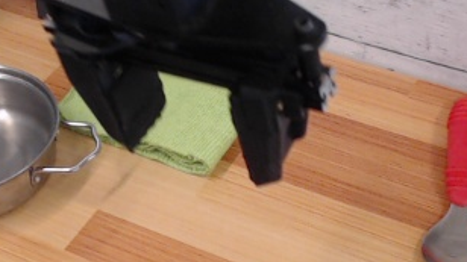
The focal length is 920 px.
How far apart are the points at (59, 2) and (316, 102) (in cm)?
8.5
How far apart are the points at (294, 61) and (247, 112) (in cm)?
2.0
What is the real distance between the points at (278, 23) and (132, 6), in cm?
4.2
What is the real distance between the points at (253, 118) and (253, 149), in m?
0.02
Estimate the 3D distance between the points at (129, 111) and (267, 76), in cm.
7.1
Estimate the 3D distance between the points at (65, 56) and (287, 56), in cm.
7.5
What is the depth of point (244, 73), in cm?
27.2
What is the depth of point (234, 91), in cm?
26.8
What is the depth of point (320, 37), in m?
0.25
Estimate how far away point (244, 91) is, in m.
0.27
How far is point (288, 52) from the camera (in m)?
0.26
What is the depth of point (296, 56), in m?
0.27
